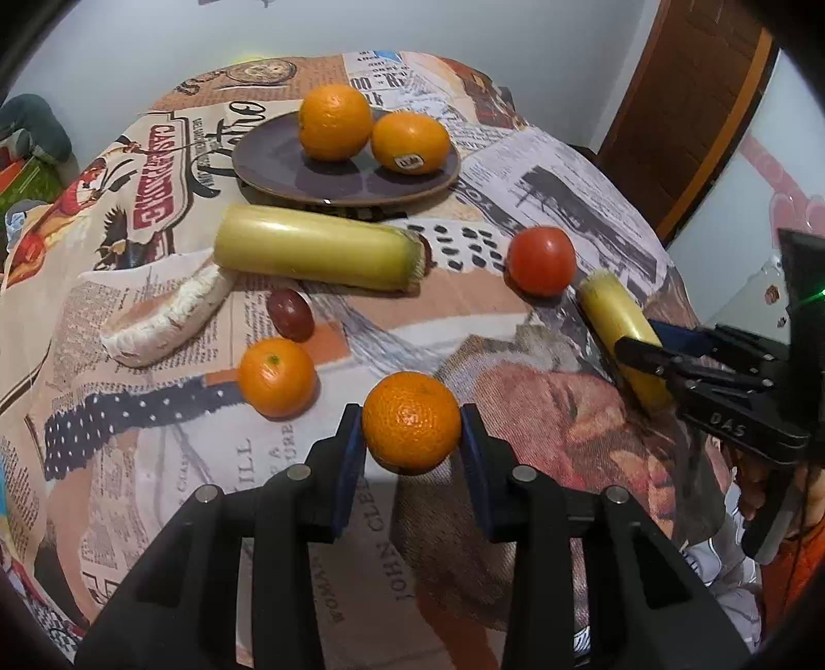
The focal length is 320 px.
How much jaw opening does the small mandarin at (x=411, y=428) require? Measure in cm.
approx. 3.3 centimetres
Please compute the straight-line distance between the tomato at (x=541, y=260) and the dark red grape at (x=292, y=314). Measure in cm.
approx. 14.1 centimetres
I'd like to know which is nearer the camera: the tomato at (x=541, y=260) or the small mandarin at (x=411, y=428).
the small mandarin
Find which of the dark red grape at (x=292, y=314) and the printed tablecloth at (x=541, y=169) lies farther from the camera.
the printed tablecloth
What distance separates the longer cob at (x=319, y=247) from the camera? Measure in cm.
approx. 14.6 centimetres
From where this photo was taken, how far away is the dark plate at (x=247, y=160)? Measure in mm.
approx. 194 millimetres
